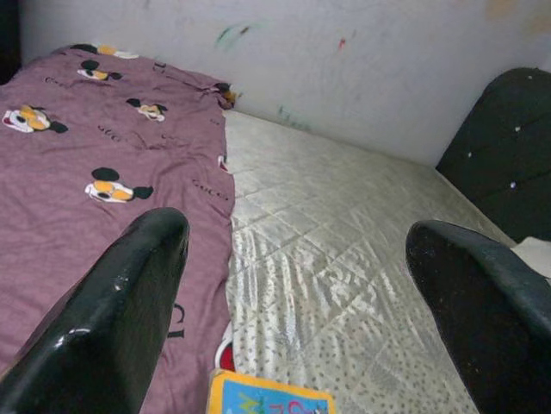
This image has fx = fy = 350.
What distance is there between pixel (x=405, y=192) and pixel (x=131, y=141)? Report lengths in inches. approximately 37.7 in
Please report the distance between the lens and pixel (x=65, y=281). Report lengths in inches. approximately 19.3 in
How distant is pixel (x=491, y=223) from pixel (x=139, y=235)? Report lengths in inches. approximately 60.4 in
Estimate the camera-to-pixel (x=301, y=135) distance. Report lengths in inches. approximately 56.8 in
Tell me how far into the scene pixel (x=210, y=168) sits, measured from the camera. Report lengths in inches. approximately 35.5 in
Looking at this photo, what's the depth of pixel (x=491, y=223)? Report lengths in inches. approximately 53.3 in
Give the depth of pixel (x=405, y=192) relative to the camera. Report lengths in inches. approximately 51.9 in
